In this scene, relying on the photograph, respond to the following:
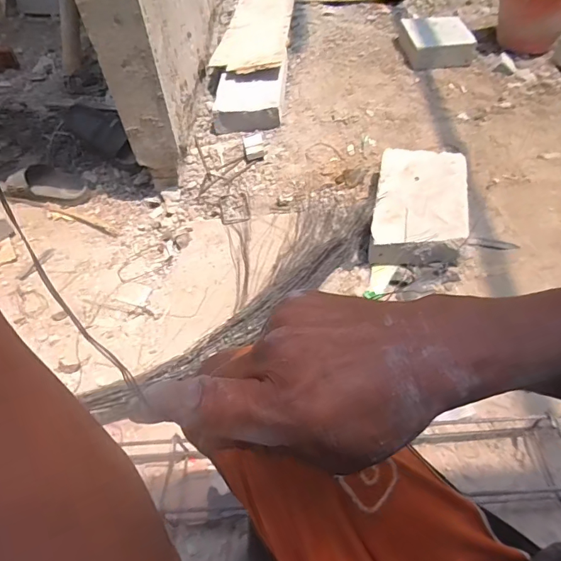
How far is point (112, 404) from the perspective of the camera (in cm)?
75.2

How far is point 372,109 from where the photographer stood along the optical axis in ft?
4.284

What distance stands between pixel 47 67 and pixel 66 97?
232mm

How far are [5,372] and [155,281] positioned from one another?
84.3cm

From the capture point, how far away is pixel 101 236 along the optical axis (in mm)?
1115

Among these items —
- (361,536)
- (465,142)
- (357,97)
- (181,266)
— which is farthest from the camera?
(357,97)

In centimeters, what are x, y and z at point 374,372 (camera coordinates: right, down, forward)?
(4.0, 3.9, 18.9)

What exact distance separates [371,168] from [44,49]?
4.314 ft

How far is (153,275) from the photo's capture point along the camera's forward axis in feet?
3.393

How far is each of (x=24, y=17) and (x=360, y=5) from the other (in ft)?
4.389

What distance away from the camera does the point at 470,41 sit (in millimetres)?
1372

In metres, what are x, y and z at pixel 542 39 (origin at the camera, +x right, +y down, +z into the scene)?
(0.823, -0.758, 1.372)

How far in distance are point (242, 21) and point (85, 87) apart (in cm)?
60.2

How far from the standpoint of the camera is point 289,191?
114.8 centimetres

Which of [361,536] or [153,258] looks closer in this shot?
[361,536]

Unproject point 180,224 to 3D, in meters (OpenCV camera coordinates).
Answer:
(-0.251, -0.140, 1.118)

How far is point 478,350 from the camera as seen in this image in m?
0.211

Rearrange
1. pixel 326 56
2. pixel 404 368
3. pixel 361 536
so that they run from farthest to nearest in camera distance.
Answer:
pixel 326 56
pixel 361 536
pixel 404 368

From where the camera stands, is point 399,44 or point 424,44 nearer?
point 424,44

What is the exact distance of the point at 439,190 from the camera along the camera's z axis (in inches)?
38.29

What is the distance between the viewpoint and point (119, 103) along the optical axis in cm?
96.4

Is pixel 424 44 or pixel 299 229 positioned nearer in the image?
pixel 299 229

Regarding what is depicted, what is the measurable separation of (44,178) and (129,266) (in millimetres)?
366
